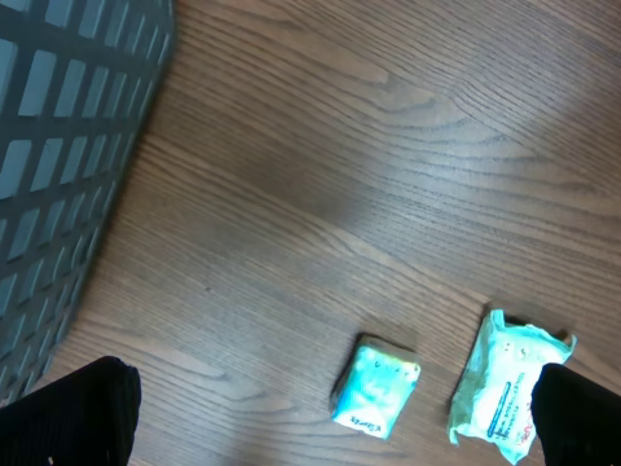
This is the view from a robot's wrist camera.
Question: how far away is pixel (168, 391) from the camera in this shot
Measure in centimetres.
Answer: 38.1

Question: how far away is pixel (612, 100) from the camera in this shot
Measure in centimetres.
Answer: 30.2

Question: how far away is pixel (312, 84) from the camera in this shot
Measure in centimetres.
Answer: 31.5

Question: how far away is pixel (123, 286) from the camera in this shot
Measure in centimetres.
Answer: 36.0

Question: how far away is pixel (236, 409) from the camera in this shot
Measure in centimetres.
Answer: 38.1

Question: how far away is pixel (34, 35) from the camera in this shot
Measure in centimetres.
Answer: 15.3

